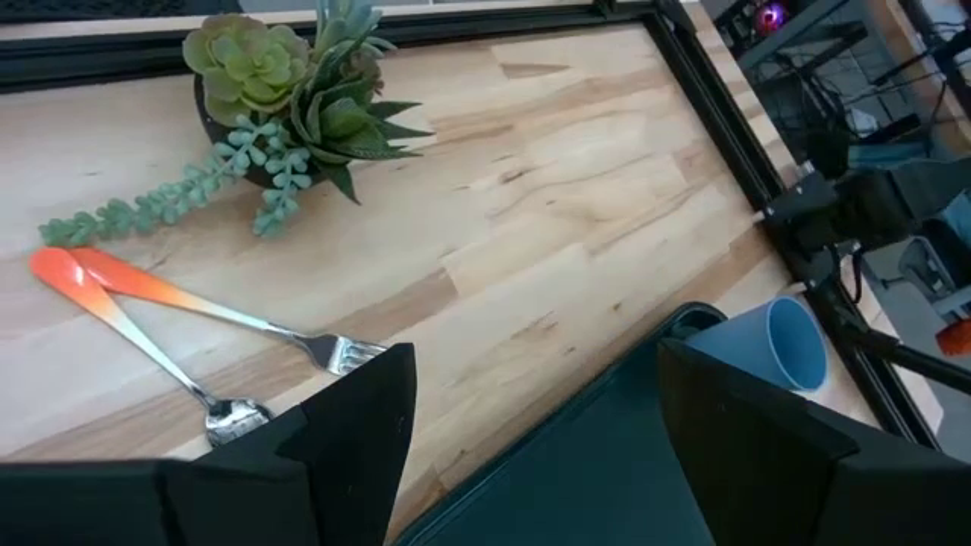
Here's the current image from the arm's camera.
fingertips → the tray located at (609, 454) (centimeters) ... 33.9
